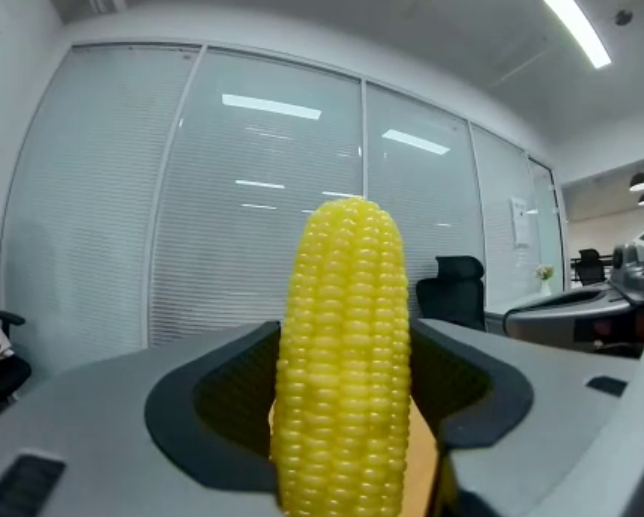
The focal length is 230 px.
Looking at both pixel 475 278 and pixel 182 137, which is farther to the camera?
pixel 475 278

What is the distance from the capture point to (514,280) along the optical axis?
1.617 meters

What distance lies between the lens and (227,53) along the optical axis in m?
0.987

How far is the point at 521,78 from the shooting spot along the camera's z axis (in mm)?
1592

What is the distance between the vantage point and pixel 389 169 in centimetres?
127.7

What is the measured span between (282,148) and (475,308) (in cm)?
147.8

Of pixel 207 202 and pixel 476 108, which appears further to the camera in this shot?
pixel 476 108

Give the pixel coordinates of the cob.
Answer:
[344, 388]

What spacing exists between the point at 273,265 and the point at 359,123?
98.8 cm

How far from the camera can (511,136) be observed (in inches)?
68.80

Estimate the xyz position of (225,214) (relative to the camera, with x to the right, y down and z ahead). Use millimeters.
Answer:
(-463, -200, 1036)

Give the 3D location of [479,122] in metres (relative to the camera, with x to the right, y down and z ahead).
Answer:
(1.468, -1.212, 1.558)

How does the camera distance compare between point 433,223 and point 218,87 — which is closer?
point 218,87

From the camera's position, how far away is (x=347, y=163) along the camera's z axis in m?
1.206

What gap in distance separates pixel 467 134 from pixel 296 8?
5.816ft

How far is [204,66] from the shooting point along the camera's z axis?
0.956m

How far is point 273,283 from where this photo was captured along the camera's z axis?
3.622 ft

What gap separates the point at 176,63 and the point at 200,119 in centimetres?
45.9
